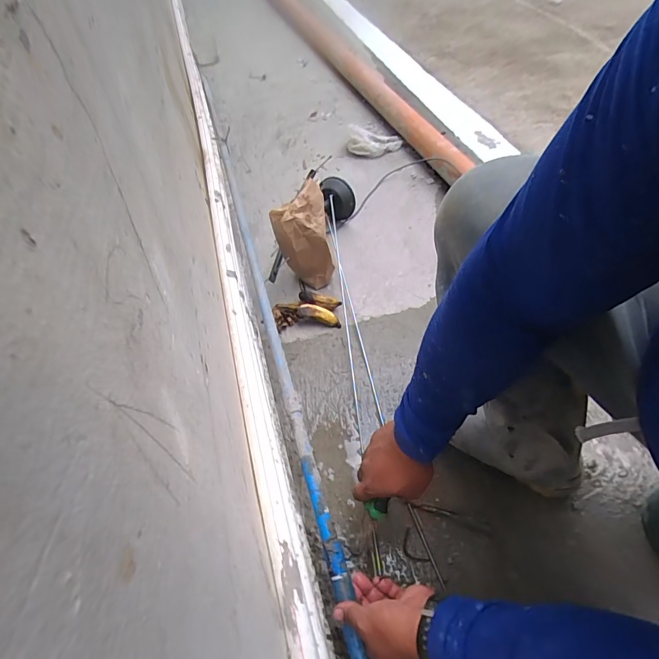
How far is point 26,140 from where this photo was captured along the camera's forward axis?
0.383 ft

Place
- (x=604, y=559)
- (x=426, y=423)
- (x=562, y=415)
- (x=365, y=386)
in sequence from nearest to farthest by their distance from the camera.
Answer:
(x=426, y=423) < (x=562, y=415) < (x=604, y=559) < (x=365, y=386)

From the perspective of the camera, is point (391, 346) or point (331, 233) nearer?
point (391, 346)

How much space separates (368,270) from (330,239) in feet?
0.525

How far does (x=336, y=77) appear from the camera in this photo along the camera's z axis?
1625 millimetres

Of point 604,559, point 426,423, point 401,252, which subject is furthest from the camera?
point 401,252

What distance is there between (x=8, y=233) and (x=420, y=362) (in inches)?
16.40

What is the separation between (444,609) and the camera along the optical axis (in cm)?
40.2

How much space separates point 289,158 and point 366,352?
2.683 ft

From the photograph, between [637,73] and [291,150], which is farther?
[291,150]

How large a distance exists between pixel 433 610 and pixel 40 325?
0.465 meters

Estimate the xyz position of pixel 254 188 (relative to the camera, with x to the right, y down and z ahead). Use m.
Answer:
(-0.231, -0.436, 1.234)

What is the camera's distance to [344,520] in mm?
672

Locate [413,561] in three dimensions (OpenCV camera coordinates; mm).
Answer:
(132, 363, 625)

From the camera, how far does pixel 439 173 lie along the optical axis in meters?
1.232

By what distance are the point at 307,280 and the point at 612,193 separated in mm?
778

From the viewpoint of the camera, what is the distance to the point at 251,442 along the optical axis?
469 millimetres

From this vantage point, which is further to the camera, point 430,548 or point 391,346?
point 391,346

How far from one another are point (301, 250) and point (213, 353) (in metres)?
0.502

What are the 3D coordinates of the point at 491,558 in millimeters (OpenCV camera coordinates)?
(252, 357, 623)

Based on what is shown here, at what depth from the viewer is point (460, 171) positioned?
1.241 metres

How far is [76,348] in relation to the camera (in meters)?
0.119

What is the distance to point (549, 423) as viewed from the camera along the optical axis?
55.2cm
